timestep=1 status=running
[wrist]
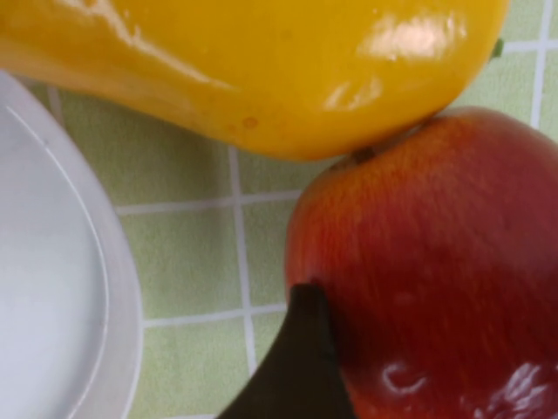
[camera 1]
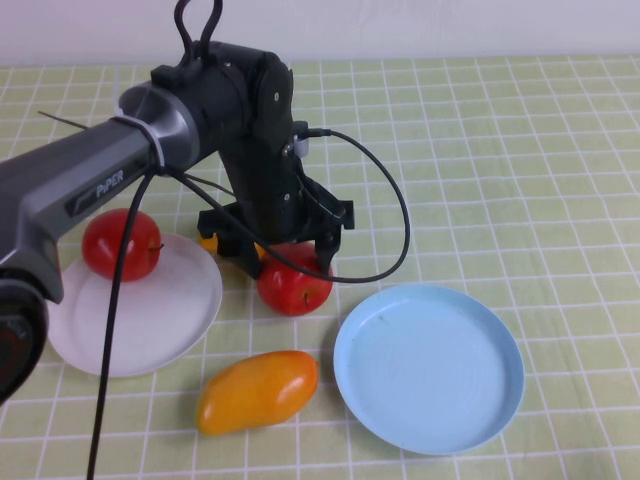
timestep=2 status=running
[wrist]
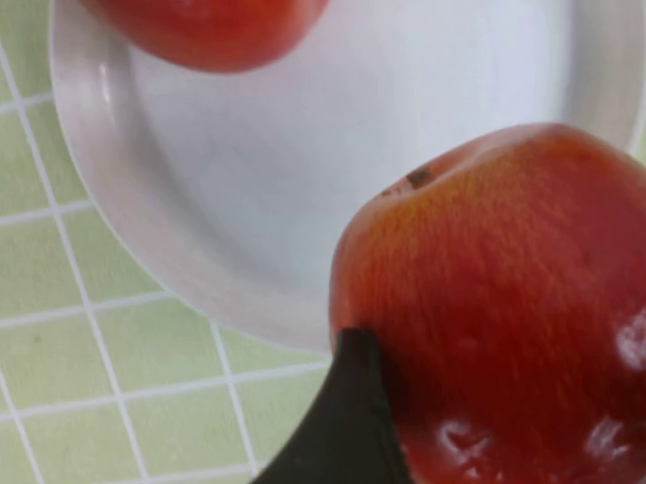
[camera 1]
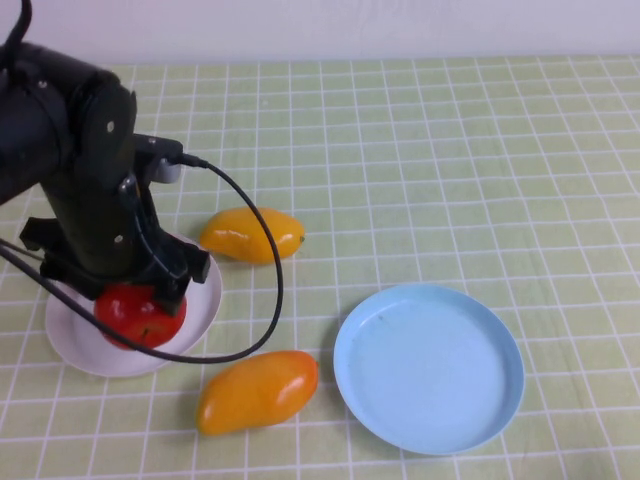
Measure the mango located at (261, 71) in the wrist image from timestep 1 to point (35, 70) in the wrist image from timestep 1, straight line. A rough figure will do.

5 centimetres

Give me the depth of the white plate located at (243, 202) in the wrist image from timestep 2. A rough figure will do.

22 centimetres

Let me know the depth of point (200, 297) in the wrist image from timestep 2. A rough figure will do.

22 centimetres

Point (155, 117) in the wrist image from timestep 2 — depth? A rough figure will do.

22 centimetres

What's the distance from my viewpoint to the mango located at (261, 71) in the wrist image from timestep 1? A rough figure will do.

10 centimetres

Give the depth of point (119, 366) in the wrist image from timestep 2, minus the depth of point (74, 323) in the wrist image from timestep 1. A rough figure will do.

8 centimetres

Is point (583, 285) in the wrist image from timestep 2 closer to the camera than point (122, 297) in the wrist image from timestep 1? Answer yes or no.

yes

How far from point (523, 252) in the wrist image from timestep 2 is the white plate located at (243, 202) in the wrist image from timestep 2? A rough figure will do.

15 centimetres

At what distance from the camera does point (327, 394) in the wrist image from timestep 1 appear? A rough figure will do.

7 centimetres

